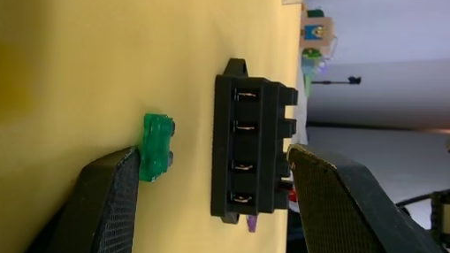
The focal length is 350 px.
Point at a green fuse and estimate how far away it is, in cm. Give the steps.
Position in the image: (156, 157)
Endpoints: (154, 179), (158, 114)
Apparent size = sqrt((158 - 154)^2 + (179 - 114)^2) = 65 px
True size ≈ 1.9 cm
Distance from the camera = focal length * true size / apparent size = 350 * 1.9 / 65 = 10.2 cm
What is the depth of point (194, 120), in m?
0.14
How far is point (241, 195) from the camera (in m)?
0.17
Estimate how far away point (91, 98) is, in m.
0.08
